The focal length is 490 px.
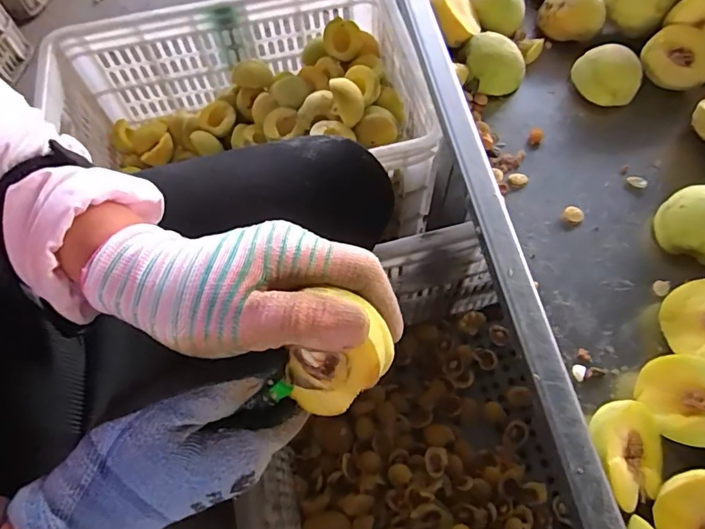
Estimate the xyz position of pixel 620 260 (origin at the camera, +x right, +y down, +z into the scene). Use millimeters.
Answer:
(214, -3, 388)

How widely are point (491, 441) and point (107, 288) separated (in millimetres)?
603

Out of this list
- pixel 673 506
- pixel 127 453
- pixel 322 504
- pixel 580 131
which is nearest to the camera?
pixel 127 453

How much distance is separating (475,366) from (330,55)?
0.537 metres

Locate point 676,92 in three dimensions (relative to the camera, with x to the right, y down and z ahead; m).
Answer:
(0.306, -0.162, 0.459)

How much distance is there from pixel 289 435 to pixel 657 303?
298 millimetres

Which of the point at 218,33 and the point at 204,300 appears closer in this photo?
the point at 204,300

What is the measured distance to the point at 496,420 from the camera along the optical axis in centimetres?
70.2

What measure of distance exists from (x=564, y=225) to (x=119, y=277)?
333mm

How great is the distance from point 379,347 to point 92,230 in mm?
153

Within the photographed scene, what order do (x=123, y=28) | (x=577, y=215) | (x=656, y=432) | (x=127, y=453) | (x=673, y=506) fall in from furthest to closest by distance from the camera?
1. (x=123, y=28)
2. (x=577, y=215)
3. (x=656, y=432)
4. (x=673, y=506)
5. (x=127, y=453)

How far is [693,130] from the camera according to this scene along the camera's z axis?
443 millimetres

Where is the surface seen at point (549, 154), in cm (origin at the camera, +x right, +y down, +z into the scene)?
(17.7, -9.8, 43.6)

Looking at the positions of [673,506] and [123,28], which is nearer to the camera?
[673,506]

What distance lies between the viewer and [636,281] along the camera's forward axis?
381 millimetres

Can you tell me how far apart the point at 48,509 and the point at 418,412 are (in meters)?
0.548

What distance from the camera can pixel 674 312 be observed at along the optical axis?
35.0cm

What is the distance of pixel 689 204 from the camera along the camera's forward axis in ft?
1.234

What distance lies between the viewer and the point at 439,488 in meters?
0.631

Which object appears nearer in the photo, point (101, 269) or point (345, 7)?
point (101, 269)

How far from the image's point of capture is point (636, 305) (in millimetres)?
372

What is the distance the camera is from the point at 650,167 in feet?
1.397

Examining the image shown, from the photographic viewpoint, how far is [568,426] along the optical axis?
0.924ft
